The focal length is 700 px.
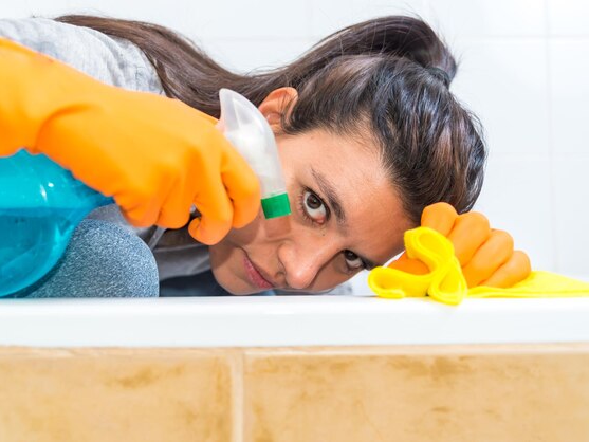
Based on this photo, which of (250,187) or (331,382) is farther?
(250,187)

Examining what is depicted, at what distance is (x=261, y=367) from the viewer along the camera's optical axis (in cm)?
45

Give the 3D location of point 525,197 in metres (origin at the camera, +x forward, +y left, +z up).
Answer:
(1.44, -0.48, 0.05)

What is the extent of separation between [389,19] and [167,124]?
63cm

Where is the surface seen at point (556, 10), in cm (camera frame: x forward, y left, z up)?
(145, -55, 44)

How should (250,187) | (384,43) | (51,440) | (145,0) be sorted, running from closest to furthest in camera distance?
(51,440)
(250,187)
(384,43)
(145,0)

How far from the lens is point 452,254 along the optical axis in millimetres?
533

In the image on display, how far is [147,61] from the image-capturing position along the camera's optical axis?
3.06 ft

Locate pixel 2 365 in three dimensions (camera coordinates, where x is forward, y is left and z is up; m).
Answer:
(0.44, 0.18, -0.09)

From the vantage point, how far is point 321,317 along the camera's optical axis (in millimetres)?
448

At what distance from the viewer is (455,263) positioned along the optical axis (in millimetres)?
520

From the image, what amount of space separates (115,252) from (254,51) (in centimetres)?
89

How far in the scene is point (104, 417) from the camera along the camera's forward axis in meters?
0.44

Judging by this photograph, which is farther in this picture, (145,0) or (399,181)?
(145,0)

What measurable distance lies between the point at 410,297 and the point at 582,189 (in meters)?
1.07

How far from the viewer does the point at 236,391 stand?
1.47 feet

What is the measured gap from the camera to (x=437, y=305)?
1.53 ft

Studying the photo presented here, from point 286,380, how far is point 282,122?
0.51 m

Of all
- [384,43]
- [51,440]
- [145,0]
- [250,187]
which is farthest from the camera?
[145,0]

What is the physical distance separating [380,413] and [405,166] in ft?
1.43

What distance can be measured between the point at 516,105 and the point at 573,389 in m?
1.08

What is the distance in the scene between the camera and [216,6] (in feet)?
4.65
